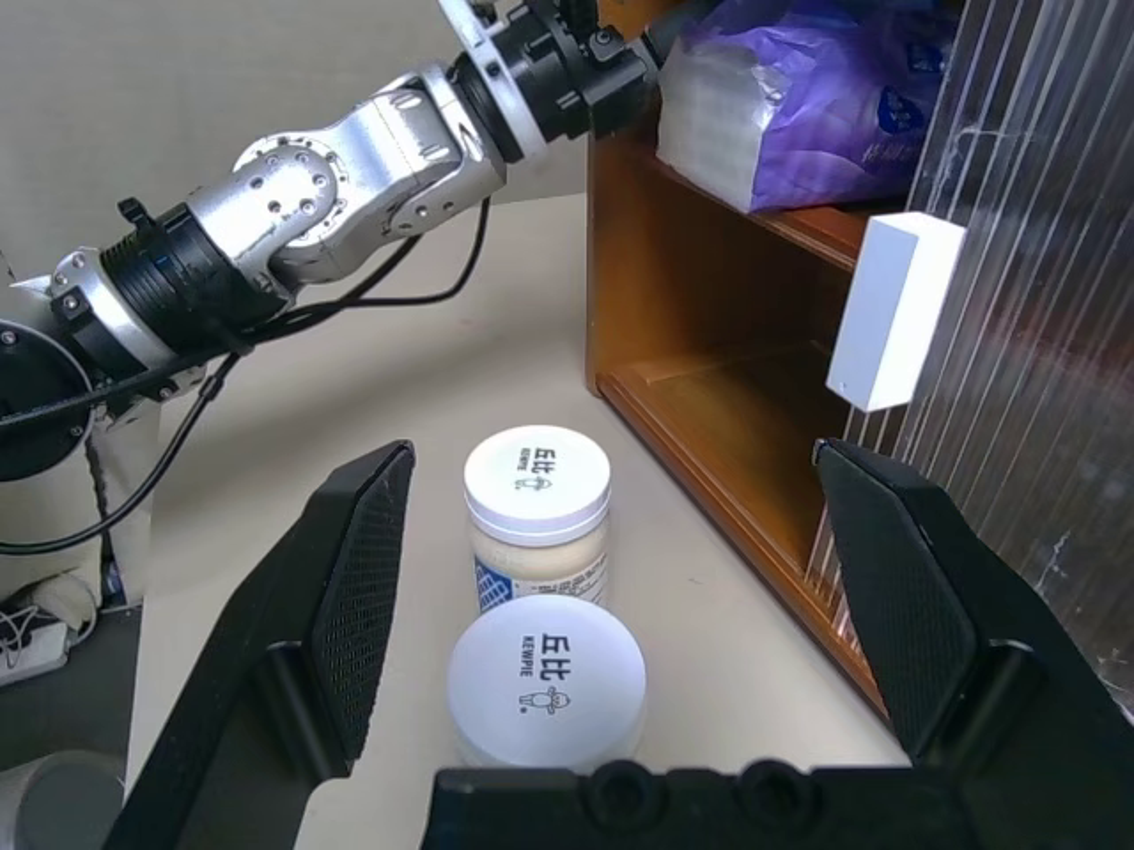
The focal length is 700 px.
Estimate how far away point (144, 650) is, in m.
0.300
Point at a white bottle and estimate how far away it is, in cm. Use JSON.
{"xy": [537, 479], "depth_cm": 25.0}
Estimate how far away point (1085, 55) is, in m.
0.154
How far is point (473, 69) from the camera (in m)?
0.270
